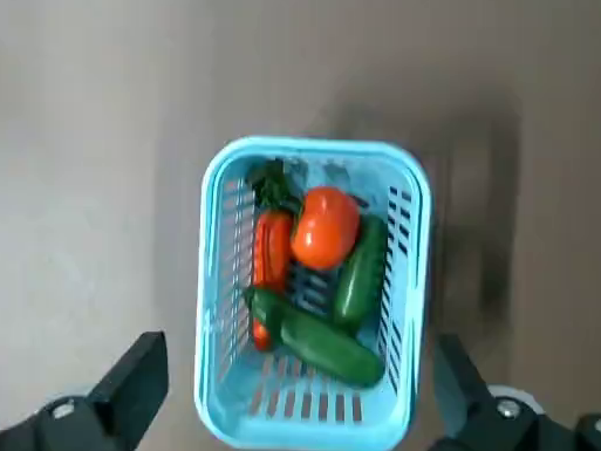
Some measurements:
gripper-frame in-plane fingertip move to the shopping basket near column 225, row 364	9.5 cm left and 16.4 cm down
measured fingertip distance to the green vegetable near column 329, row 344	34.1 cm
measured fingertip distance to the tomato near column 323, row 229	31.0 cm
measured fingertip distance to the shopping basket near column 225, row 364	33.6 cm
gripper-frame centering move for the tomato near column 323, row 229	0.3 cm right and 3.3 cm down
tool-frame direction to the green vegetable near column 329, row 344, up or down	down
